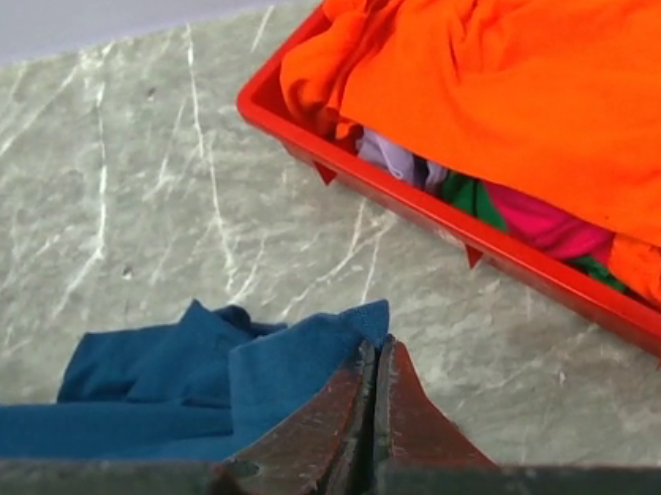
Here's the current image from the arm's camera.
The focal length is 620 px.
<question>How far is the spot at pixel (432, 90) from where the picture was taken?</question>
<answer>Looking through the camera, the spot at pixel (432, 90) is about 0.426 meters away.</answer>
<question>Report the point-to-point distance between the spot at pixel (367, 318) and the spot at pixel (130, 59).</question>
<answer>Between the spot at pixel (367, 318) and the spot at pixel (130, 59), the distance is 0.607 meters.</answer>
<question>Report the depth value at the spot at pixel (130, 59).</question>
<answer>From where the picture was taken, the spot at pixel (130, 59) is about 0.678 meters away.</answer>
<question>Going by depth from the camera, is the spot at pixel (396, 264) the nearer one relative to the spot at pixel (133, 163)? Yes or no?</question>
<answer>Yes.</answer>
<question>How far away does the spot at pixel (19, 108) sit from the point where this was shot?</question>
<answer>Looking through the camera, the spot at pixel (19, 108) is about 0.690 meters away.</answer>
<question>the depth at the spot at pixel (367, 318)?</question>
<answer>The depth of the spot at pixel (367, 318) is 0.150 meters.</answer>
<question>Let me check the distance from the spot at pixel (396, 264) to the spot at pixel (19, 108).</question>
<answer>The Euclidean distance from the spot at pixel (396, 264) to the spot at pixel (19, 108) measures 0.455 meters.</answer>
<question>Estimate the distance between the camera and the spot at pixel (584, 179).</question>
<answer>Looking through the camera, the spot at pixel (584, 179) is about 0.366 meters away.</answer>
